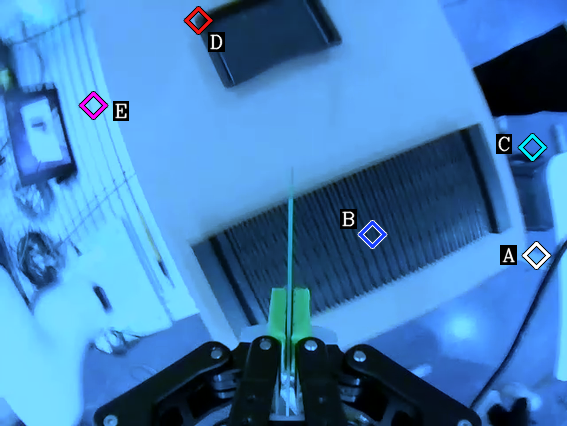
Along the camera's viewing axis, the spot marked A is 26.4 in out.
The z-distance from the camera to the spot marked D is 16.0 in.
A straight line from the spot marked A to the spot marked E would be 46.4 in long.
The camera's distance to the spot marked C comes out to 51.8 in.
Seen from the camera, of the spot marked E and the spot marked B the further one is the spot marked E.
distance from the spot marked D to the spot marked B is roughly 16.6 in
